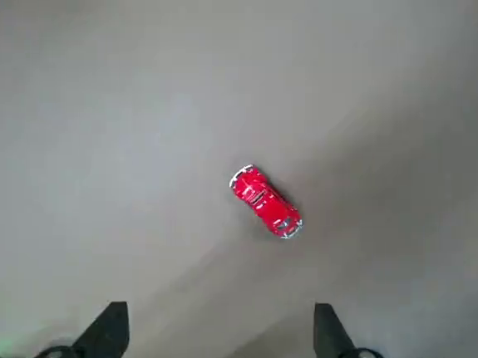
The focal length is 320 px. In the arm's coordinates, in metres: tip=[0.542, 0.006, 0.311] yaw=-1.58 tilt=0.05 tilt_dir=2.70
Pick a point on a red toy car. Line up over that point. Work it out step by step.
Red toy car: pixel (250, 186)
Spot straight below the gripper: (242, 202)
Gap right in the image ≈ 0.012 m
Gap up in the image ≈ 0.026 m
Image right, in the arm's axes = (cos(yaw), sin(yaw)) = (cos(-1.58), sin(-1.58)) = (-0.009, -1.000)
Image up, in the arm's axes = (-sin(yaw), cos(yaw)) = (1.000, -0.009)
Move = gap right × image right + gap up × image up = 0.012 × (-0.009, -1.000) + 0.026 × (1.000, -0.009) = (0.026, -0.012) m
Goal = tip + move = (0.542, 0.006) + (0.026, -0.012) = (0.568, -0.006) m
Length of the move = √(0.026² + (-0.012)²) = 0.029 m
Lined up already (within 0.02 m)? 0.029 ≥ 0.02, so no
